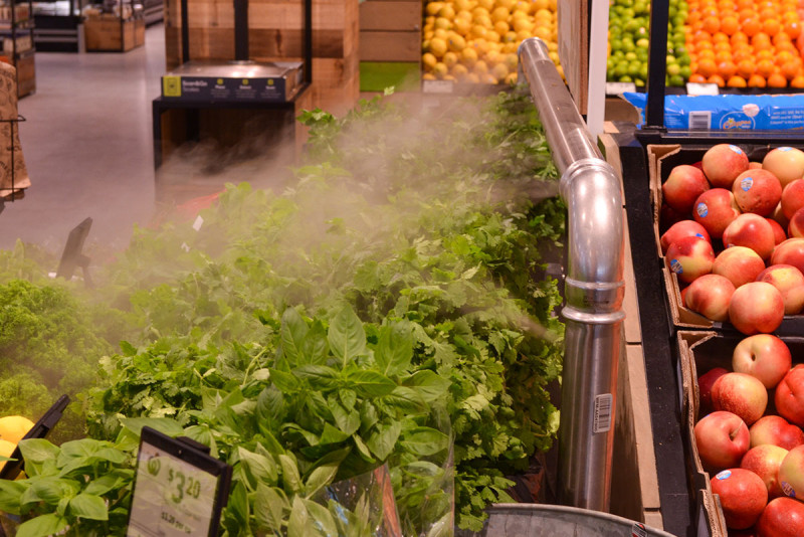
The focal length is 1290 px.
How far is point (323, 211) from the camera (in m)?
1.630
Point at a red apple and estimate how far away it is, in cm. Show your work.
Location: (740, 497)
Edges: (730, 469), (750, 526)
Size in pixels = √((750 − 730)² + (526 − 469)²) = 60 px
Physical size ≈ 7.2 cm
Distance = focal length × physical size ÷ size in pixels = 1290 × 7.2 ÷ 60 = 154.8 cm
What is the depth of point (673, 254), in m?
1.680
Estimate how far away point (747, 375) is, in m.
1.588
